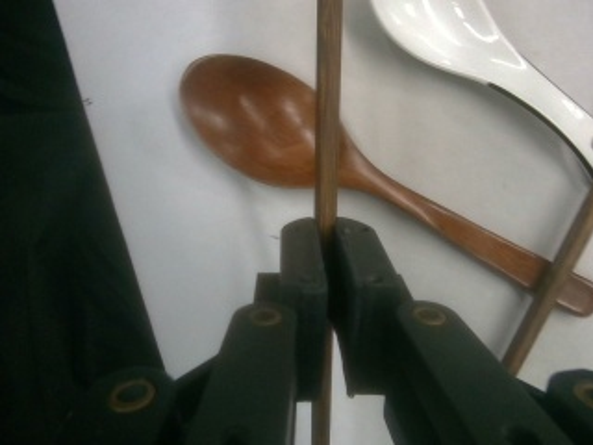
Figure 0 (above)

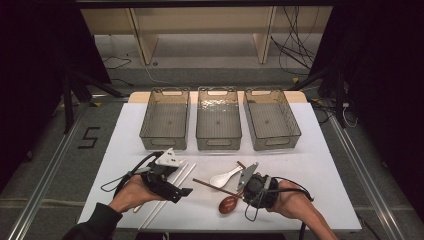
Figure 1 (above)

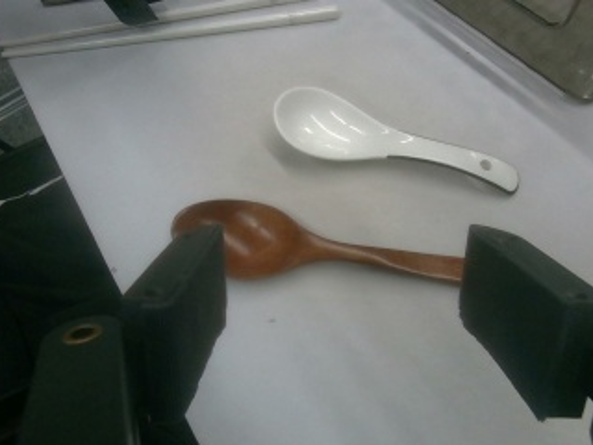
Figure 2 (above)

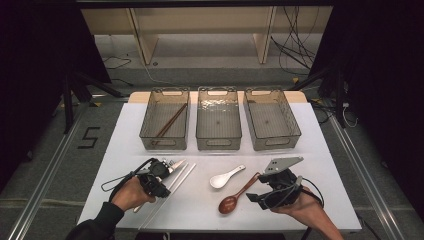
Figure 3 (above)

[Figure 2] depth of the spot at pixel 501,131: 22 cm
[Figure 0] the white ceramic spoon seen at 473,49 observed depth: 16 cm
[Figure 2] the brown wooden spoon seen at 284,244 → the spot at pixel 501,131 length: 14 cm
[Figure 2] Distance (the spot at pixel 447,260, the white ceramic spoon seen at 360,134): 8 cm
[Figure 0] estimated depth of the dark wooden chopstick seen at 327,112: 9 cm
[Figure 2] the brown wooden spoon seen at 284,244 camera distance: 20 cm
